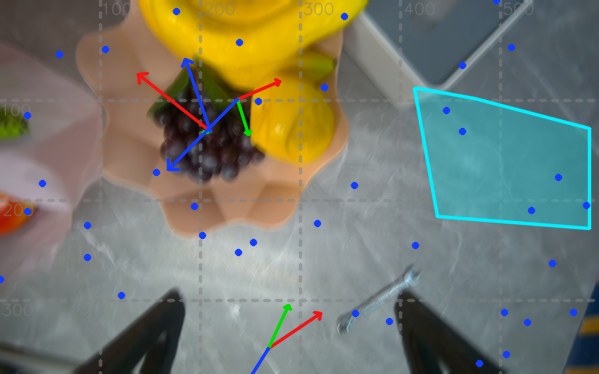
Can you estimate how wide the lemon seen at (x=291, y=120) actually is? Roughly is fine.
8 centimetres
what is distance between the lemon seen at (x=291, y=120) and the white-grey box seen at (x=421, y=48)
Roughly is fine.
15 centimetres
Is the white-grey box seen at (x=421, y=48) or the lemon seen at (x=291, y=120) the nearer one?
The lemon
